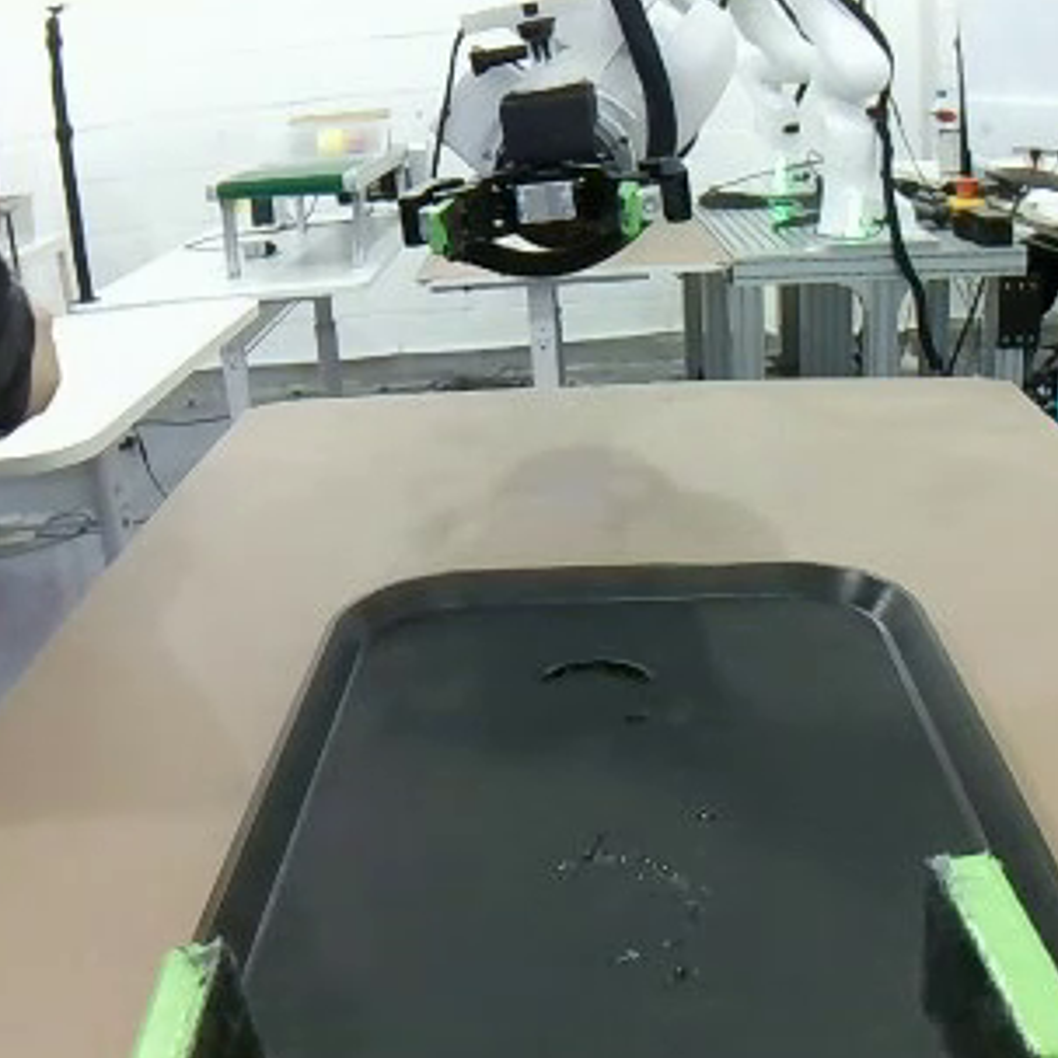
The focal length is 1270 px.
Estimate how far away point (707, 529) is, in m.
0.673
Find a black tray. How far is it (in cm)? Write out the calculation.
Location: (595, 825)
Opposite edges: (233, 863), (1039, 834)
Size in pixels = √((1039 − 233)² + (863 − 834)²) = 807 px
True size ≈ 26.6 cm
Distance = focal length × true size ÷ size in pixels = 1270 × 26.6 ÷ 807 = 41.9 cm
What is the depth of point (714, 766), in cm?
46.2
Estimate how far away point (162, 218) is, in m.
3.549
